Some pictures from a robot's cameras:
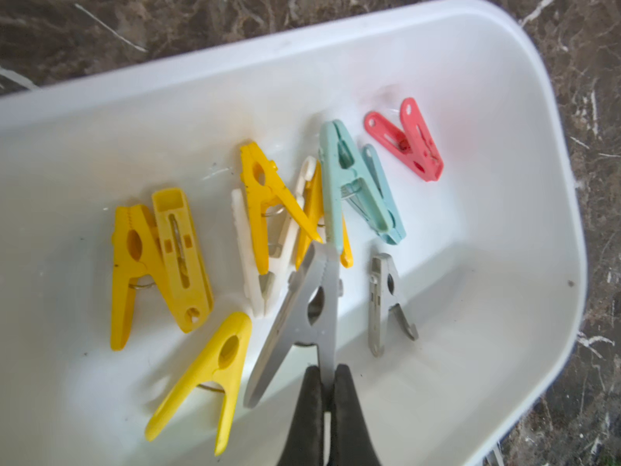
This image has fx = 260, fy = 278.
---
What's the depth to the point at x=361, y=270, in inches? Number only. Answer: 6.1
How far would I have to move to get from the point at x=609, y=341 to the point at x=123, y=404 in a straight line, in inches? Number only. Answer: 16.3
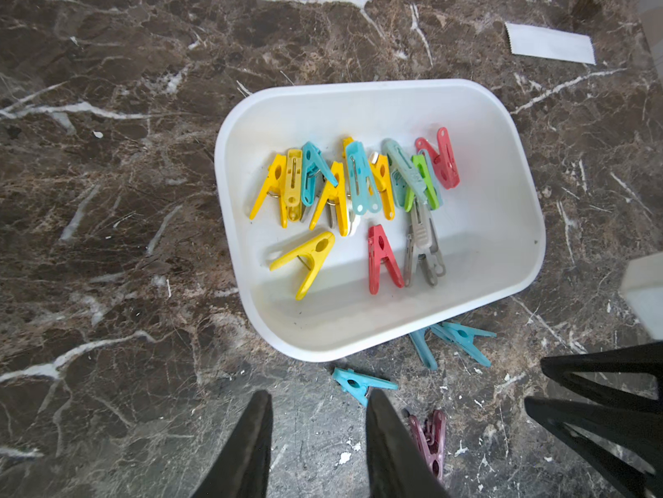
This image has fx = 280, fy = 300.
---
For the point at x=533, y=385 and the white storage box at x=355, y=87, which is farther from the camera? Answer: point at x=533, y=385
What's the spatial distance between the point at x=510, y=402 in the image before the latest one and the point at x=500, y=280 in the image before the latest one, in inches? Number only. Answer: 2.8
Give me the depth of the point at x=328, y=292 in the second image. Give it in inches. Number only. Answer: 9.2
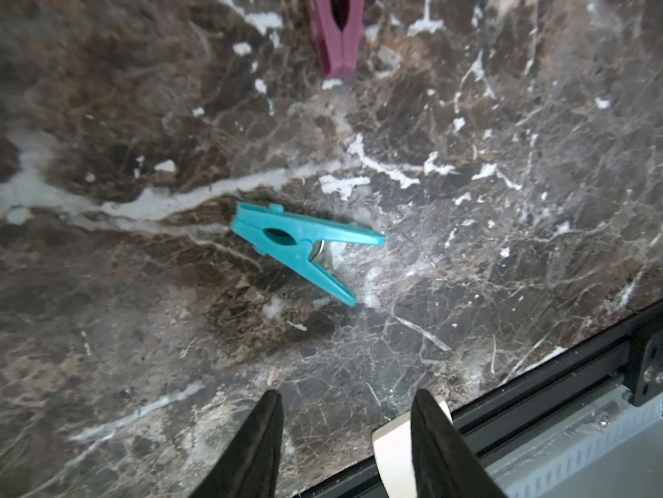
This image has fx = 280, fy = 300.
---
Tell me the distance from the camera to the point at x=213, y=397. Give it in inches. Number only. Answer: 4.7
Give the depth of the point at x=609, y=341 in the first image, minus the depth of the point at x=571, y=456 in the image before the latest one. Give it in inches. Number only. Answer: -1.8
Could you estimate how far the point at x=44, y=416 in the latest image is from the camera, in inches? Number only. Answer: 4.1
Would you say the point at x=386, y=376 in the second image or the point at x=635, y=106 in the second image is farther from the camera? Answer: point at x=635, y=106 in the second image
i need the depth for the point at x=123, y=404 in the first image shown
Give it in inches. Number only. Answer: 4.7
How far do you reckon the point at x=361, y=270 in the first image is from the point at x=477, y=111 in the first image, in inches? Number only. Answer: 4.1
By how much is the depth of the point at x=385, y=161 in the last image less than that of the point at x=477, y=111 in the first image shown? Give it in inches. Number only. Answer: 1.0
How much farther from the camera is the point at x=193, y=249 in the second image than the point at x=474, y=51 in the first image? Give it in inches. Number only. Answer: 3.7
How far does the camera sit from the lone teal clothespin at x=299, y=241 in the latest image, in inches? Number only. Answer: 3.8
